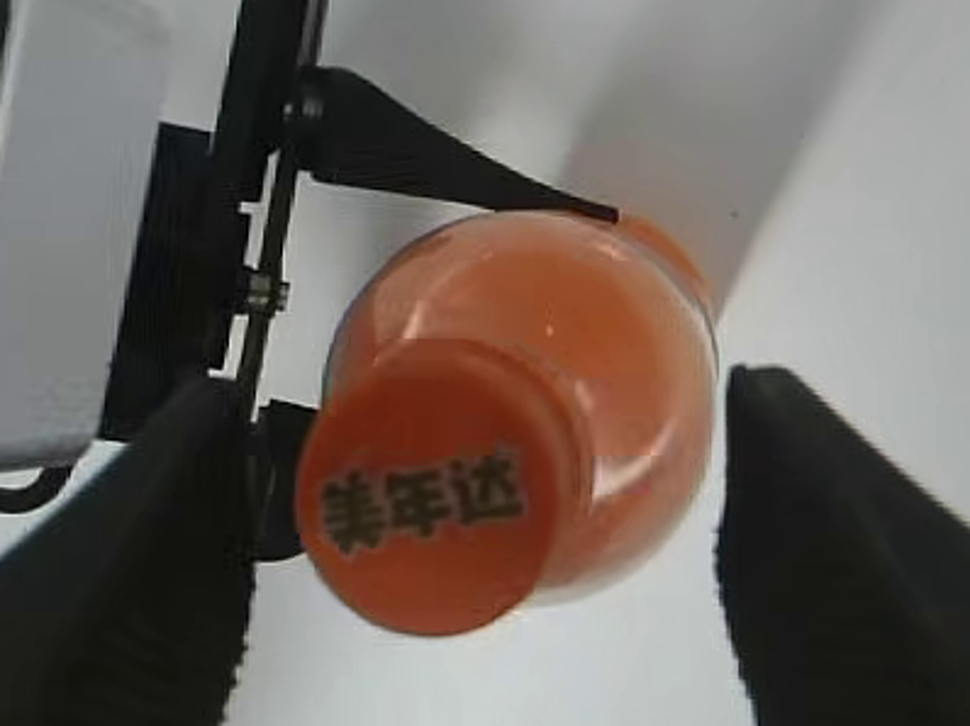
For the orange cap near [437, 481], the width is 1 inch.
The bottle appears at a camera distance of 5 inches.
